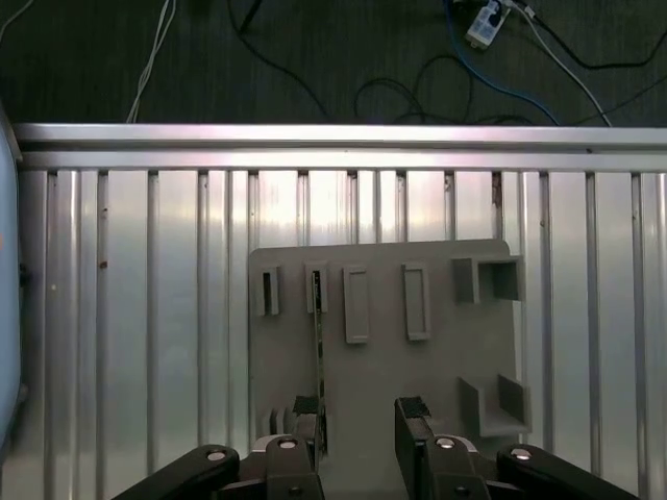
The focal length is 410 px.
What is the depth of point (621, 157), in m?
0.342
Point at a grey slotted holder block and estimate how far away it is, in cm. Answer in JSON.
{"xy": [409, 343], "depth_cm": 32.3}
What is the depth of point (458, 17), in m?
1.195
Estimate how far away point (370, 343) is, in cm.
32.2
